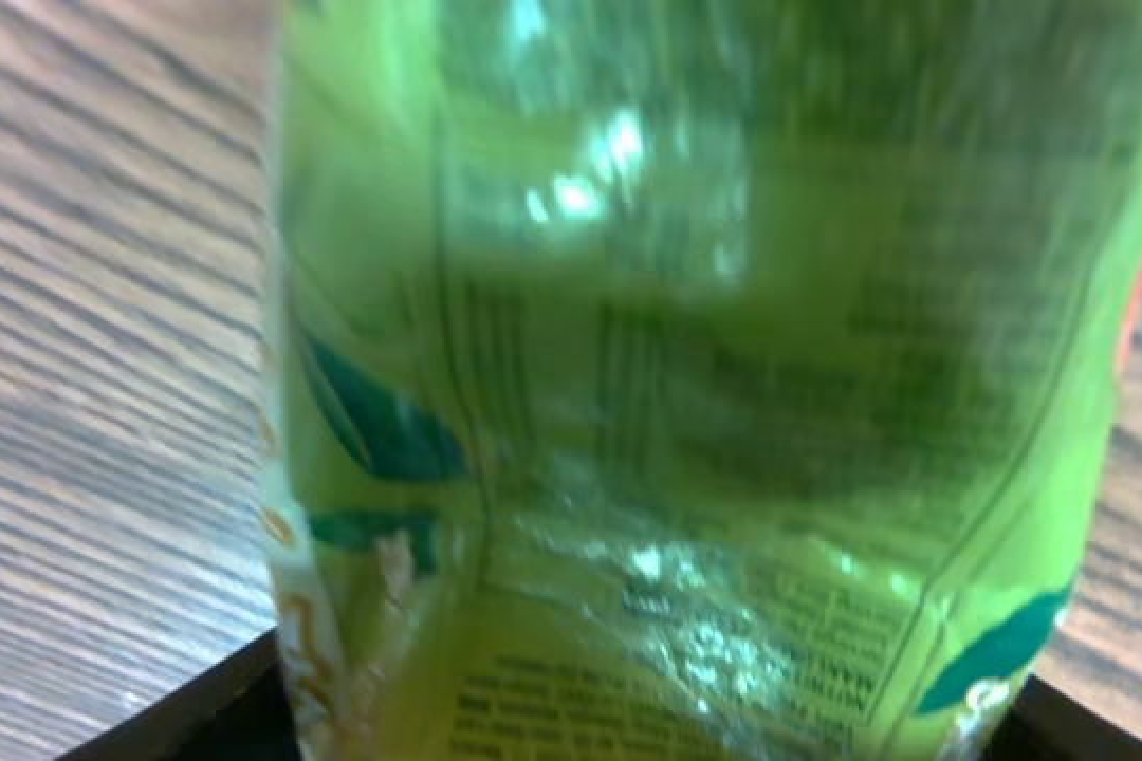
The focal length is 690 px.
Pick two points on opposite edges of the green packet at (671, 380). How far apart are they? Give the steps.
Real size ≈ 11.2 cm
Edges: (269, 380), (1113, 380)
Apparent size = 1113 − 269 = 844 px
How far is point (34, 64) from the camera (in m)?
0.079
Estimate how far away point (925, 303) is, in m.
0.083
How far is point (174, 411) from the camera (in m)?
0.094
